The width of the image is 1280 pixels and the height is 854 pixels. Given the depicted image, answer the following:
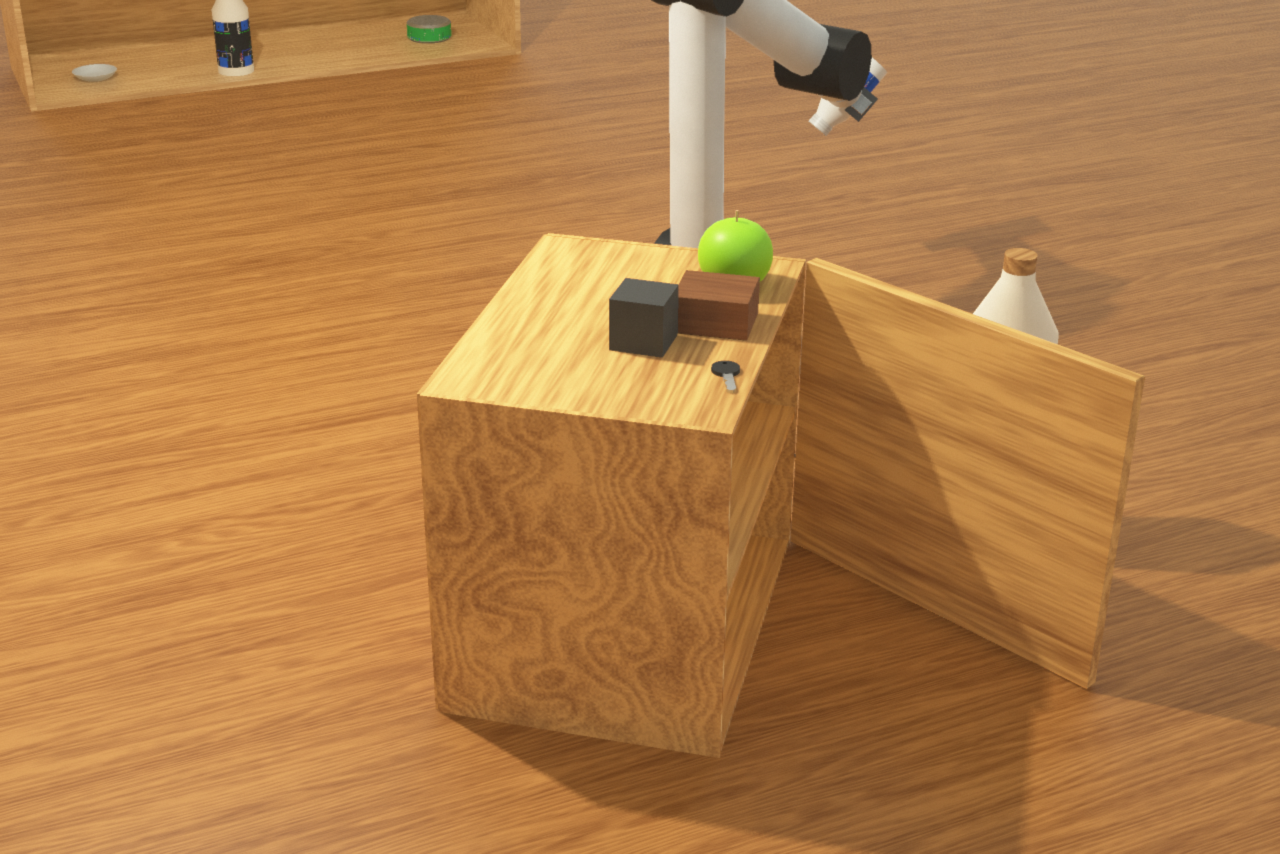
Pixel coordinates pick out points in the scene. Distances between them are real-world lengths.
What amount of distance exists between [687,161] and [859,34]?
9.96 inches

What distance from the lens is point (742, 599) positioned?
1.65 m

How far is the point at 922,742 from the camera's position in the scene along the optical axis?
1.47m

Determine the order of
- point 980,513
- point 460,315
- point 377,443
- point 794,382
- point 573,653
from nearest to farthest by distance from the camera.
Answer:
point 573,653 → point 980,513 → point 794,382 → point 377,443 → point 460,315

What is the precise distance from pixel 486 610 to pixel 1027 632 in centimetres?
49.4

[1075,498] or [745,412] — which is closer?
[1075,498]

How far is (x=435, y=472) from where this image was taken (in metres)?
1.38

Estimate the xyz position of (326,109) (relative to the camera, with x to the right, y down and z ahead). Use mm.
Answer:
(-541, -547, 2971)

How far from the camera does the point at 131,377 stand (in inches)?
81.14

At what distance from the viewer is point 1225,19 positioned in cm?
353.8

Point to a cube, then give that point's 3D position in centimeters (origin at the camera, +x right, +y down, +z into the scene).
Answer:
[643, 317], at (0.3, -8.9, 140.3)

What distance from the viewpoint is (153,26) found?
325.1cm

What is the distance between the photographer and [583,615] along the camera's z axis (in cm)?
141.1

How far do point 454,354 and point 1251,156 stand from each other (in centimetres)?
182.9

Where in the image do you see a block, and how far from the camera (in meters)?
(717, 304), 1.435 meters

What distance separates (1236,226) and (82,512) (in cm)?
167.1

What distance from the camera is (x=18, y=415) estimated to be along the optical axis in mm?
1974

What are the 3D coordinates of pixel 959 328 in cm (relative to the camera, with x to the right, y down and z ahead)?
(27.7, -8.5, 149.5)

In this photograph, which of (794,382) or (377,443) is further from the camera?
(377,443)
